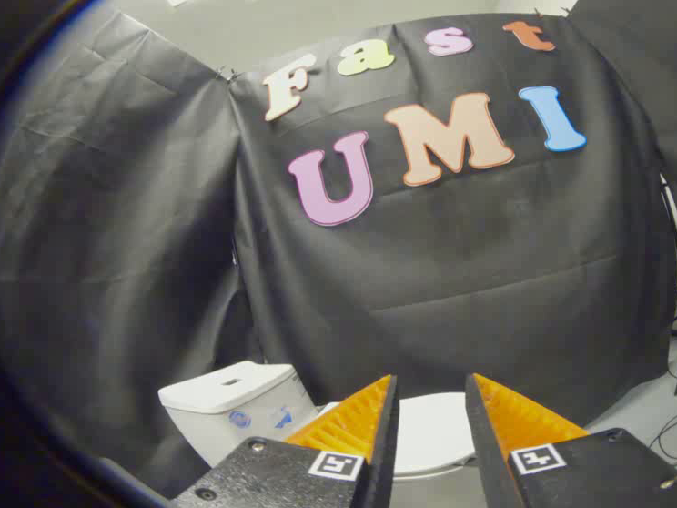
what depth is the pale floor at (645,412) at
About 29.7 cm.
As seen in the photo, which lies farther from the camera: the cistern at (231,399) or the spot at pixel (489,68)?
The spot at pixel (489,68).
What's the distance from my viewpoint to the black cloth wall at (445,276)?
About 68.9 cm.
